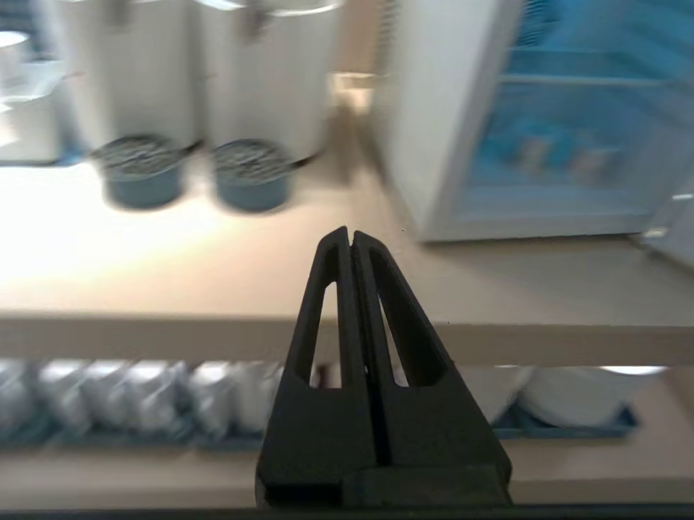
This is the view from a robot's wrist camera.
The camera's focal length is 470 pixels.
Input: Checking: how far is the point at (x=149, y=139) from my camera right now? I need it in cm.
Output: 68.4
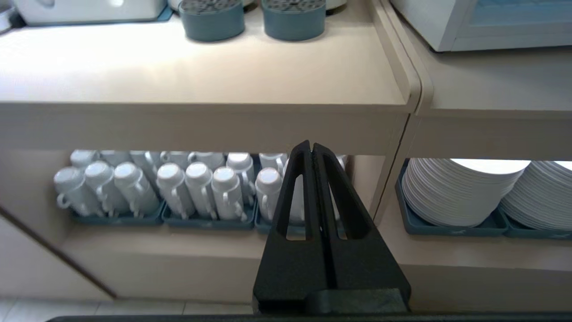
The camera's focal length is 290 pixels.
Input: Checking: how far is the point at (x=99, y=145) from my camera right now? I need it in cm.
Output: 47.4
